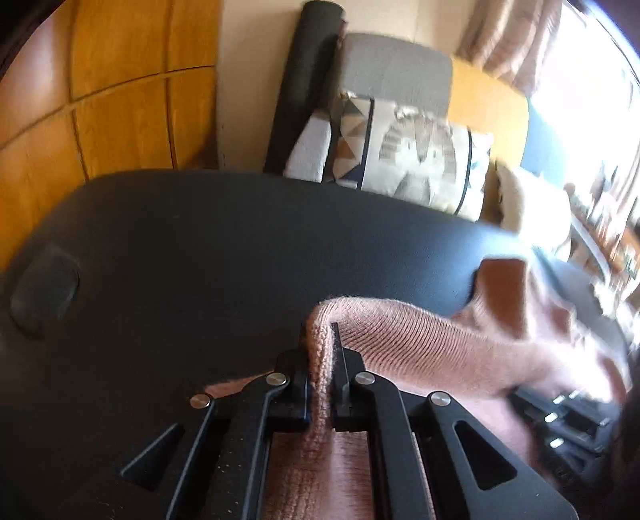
i need the depth for the point at (291, 80)
Answer in mm. 643 mm
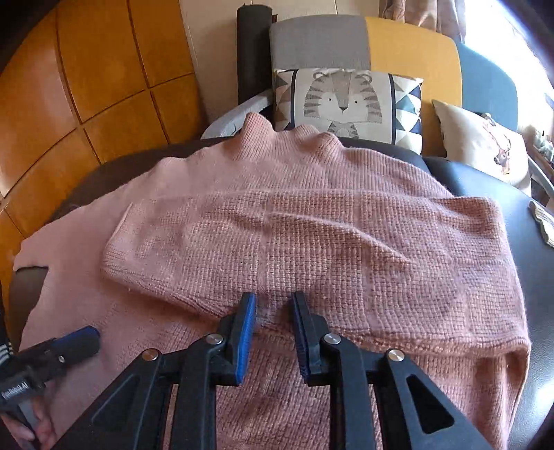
i need the depth for the point at (289, 311)
Answer in mm. 123 mm
